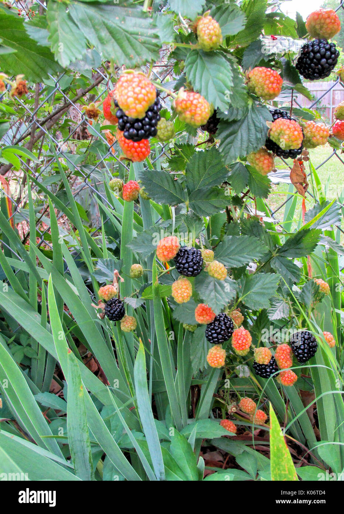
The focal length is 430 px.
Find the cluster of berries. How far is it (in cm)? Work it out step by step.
Pixel: (146, 114)
Edge pixels: (92, 118), (209, 104)
Size in pixels = √((209 - 92)² + (118 - 104)²) = 118 px
Real size ≈ 5.8 cm
Depth = focal length × real size / size in pixels = 430 × 5.8 / 118 = 21.1 cm
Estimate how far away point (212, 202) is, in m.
0.315
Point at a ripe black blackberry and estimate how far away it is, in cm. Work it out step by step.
Pixel: (138, 124)
Edge pixels: (119, 129), (159, 114)
Size in pixels = √((159 - 119)² + (129 - 114)²) = 43 px
Real size ≈ 2.1 cm
Depth = focal length × real size / size in pixels = 430 × 2.1 / 43 = 21.0 cm
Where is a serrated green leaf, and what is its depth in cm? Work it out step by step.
Pixel: (243, 134)
Edge pixels: (222, 153), (268, 111)
Size in pixels = √((268 - 222)² + (153 - 111)²) = 62 px
Real size ≈ 3.8 cm
Depth = focal length × real size / size in pixels = 430 × 3.8 / 62 = 26.4 cm
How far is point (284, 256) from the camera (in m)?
0.358
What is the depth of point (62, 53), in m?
0.200
